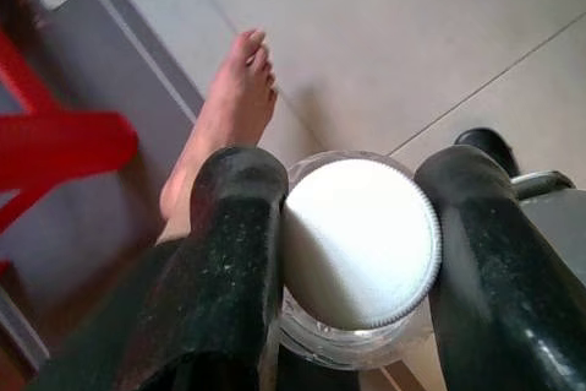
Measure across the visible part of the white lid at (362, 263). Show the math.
Real size ≈ 2.7 cm
Endpoints: (362, 159), (362, 329)
Size in the image = 329 − 159 = 170 px
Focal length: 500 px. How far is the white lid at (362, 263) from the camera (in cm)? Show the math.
Distance from the camera = focal length × real size / size in the image = 500 × 2.7 / 170 = 7.9 cm
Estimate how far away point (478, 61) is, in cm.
58.6
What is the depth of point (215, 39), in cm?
64.0
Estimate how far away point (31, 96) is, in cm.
57.5
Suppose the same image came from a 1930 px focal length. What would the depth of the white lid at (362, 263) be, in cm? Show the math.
Distance from the camera = focal length × real size / size in the image = 1930 × 2.7 / 170 = 30.7 cm
